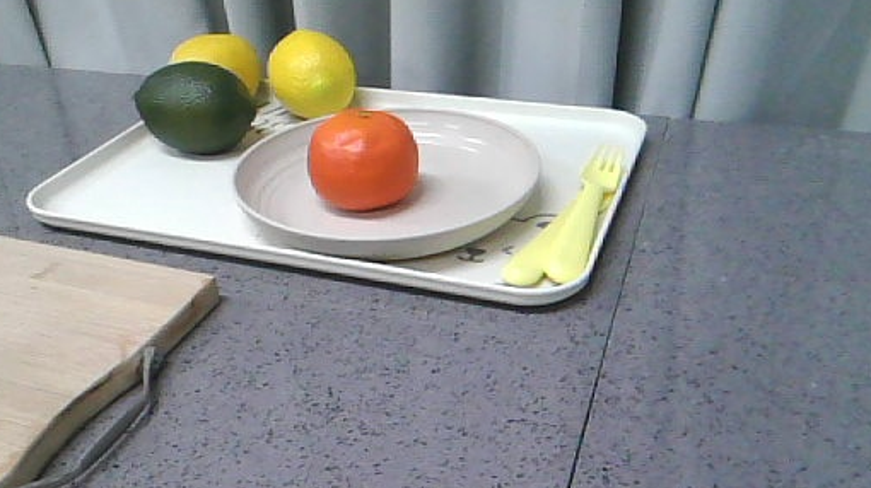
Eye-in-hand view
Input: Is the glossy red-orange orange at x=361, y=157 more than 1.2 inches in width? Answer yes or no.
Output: Yes.
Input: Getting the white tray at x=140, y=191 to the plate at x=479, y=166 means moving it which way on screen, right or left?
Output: right
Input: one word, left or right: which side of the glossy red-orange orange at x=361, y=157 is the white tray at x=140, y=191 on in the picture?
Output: left
